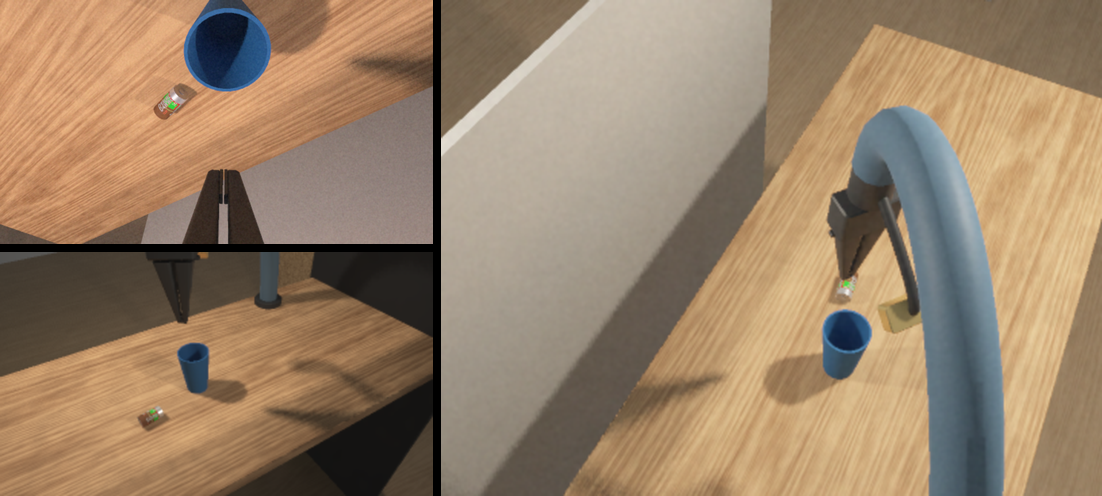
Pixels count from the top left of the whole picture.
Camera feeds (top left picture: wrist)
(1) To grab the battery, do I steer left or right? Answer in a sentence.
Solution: The lateral correction needed for the battery is to the left.
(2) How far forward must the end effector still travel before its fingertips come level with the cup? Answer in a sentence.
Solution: The fingertips would come level with the cup after a forward move of 16.9 centimeters.
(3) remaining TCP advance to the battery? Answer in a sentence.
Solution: Only counting the approach direction, the battery is forward of the fingertip plane by 17.3 centimeters.
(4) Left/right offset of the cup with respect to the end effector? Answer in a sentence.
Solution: The side offset from the fingertips to the cup works out to 0.3 centimeters right.
